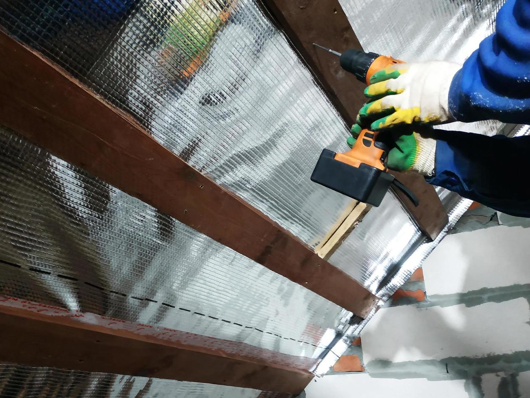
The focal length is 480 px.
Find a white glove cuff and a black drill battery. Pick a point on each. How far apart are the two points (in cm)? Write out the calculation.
White glove cuff: pixel (425, 157), depth ≈ 73.7 cm
Black drill battery: pixel (352, 179), depth ≈ 73.2 cm
Gap across the image ≈ 11.9 cm
Depth gap = 73.7 − 73.2 = 0.5 cm
Total distance = √(gap across the image² + depth gap²) = √(11.9² + 0.5²) = 11.9 cm
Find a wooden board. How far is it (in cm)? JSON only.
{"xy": [342, 229], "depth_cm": 95.1}
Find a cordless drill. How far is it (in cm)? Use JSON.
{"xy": [366, 149], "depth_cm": 73.2}
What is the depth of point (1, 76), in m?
0.569
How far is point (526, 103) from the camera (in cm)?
53.9
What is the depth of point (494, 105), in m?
0.559
